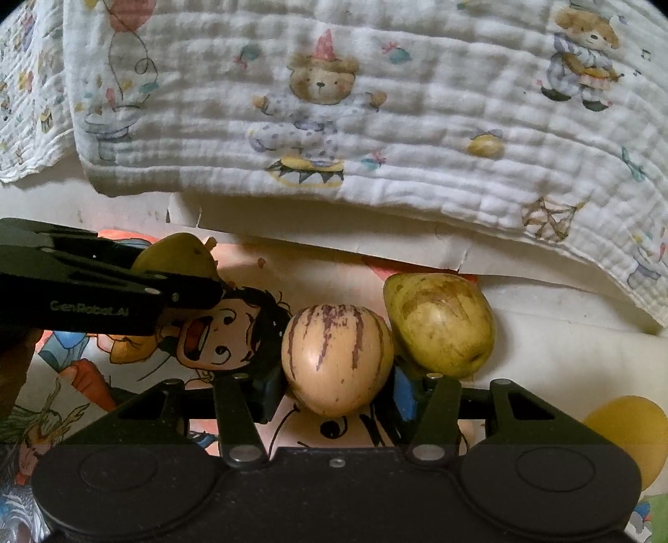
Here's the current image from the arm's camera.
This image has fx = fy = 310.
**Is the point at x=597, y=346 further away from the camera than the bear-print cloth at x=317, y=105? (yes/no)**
Yes.

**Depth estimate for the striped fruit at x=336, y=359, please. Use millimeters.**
Maybe 112 millimeters.

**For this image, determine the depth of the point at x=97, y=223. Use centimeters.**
I'd estimate 26 centimeters.

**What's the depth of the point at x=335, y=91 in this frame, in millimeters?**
Its depth is about 118 millimeters.

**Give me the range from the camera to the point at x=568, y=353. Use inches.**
7 inches or so.

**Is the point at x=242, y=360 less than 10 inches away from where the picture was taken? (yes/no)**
Yes.

